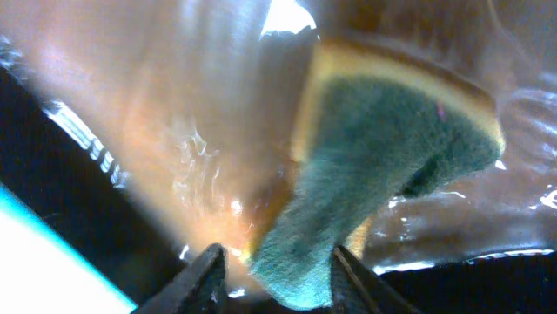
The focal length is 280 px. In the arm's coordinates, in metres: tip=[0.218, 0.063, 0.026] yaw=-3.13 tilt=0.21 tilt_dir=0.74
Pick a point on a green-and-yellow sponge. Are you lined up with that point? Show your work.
Green-and-yellow sponge: pixel (382, 166)
Where the gripper would land: (288, 193)
Gap right in the picture ≈ 0.030 m
Gap up in the picture ≈ 0.032 m
Picture right, in the arm's axes = (cos(yaw), sin(yaw)) = (cos(-3.13), sin(-3.13)) = (-1.000, -0.012)
Picture up, in the arm's axes = (-sin(yaw), cos(yaw)) = (0.012, -1.000)
Move = gap right · picture right + gap up · picture up = 0.030 · (-1.000, -0.012) + 0.032 · (0.012, -1.000) = (-0.030, -0.032) m
Target = tip + move = (0.218, 0.063) + (-0.030, -0.032) = (0.188, 0.031) m
Length of the move = √((-0.030)² + (-0.032)²) = 0.044 m
Lined up (within 0.02 m)? 0.044 ≥ 0.02, so no
